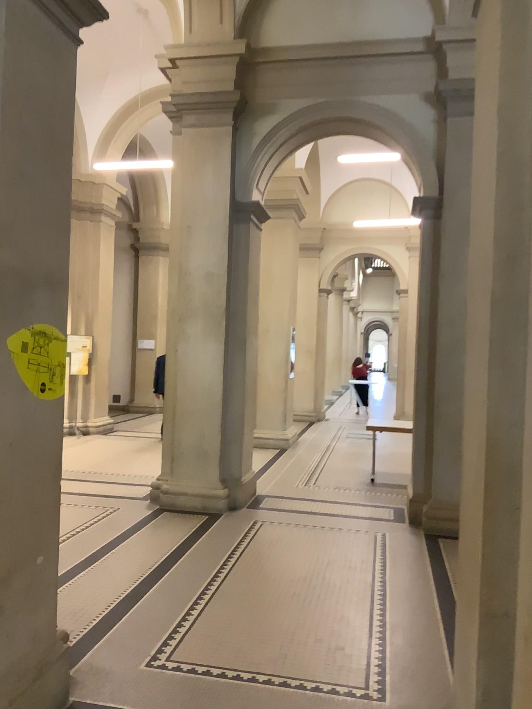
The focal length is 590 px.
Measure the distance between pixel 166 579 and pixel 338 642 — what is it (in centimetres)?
138

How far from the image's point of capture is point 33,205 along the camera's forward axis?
7.81 feet

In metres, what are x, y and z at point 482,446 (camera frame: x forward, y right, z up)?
(1.85, 0.68, -0.31)

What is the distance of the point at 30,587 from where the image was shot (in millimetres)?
2459

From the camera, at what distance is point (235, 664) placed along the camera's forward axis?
10.1 feet

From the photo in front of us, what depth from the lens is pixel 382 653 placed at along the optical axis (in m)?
3.27

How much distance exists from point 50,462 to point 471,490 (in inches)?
67.7

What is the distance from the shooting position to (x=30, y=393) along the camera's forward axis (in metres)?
2.39

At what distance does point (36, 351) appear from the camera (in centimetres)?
239

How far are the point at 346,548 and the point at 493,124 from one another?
3887mm

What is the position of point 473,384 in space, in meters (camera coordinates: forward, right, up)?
(1.88, 0.66, -0.12)

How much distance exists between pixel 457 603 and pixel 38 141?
2411 millimetres

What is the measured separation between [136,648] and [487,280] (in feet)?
8.83

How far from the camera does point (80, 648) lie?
3.20m

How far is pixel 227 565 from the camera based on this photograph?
4.46 meters

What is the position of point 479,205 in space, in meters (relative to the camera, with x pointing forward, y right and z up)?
(1.88, 0.68, 0.45)

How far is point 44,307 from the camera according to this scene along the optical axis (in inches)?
96.0

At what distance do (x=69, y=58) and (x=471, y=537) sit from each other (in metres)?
2.51
